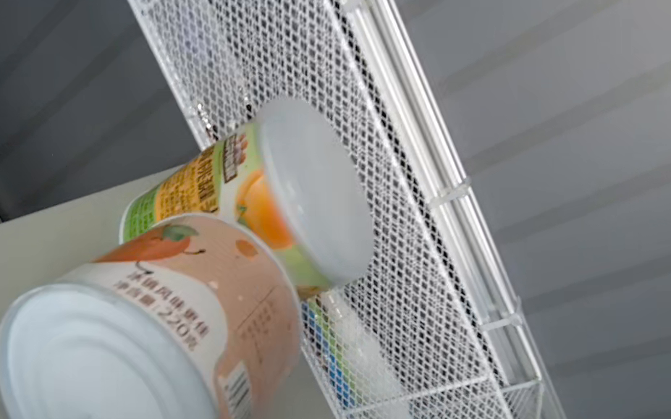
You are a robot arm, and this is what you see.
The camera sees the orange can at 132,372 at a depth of 118 mm.
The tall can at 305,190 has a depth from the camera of 178 mm.
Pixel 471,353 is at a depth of 278 mm.
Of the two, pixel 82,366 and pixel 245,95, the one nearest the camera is pixel 82,366.
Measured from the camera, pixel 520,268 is 388 mm away.
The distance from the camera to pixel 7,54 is 483 mm.
